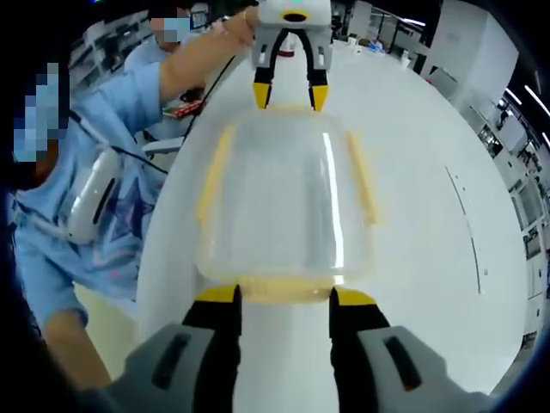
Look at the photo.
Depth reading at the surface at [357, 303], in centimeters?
approx. 8.0 cm
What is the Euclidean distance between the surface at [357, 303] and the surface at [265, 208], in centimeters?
approx. 15.2 cm
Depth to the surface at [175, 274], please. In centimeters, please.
approx. 17.0 cm
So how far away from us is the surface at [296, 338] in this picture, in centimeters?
approx. 14.8 cm
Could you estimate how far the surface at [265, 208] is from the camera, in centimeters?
approx. 21.0 cm
